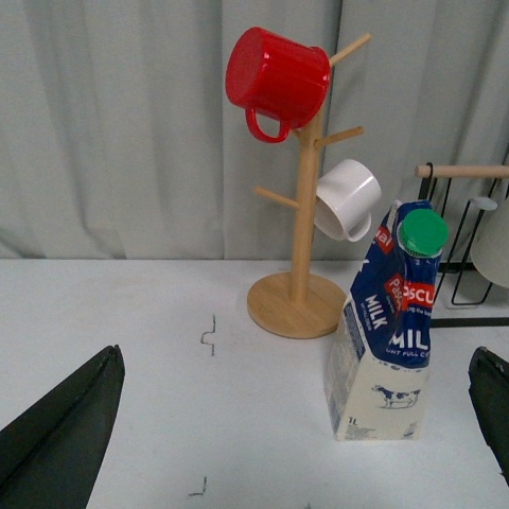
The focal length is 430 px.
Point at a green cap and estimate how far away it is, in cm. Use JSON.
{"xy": [423, 232], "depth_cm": 26.6}
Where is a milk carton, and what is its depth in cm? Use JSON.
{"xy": [379, 363], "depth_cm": 29.7}
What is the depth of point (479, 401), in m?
0.10
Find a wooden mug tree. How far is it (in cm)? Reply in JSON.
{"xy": [296, 304], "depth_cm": 50.8}
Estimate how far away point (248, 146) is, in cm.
49.3
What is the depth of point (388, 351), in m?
0.29
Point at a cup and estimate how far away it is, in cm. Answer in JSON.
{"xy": [277, 79], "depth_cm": 33.5}
